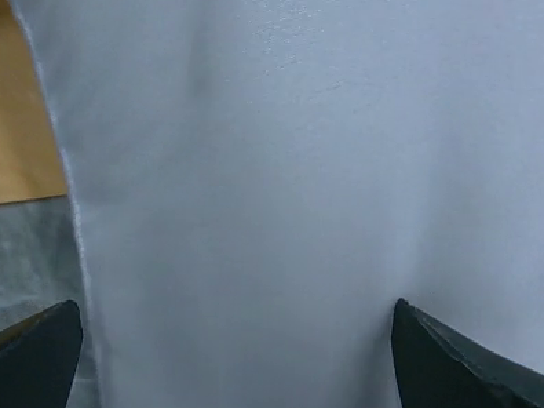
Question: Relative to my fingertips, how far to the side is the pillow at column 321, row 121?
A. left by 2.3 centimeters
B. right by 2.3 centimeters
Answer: B

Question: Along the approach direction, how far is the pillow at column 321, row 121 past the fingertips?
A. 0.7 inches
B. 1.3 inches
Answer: B

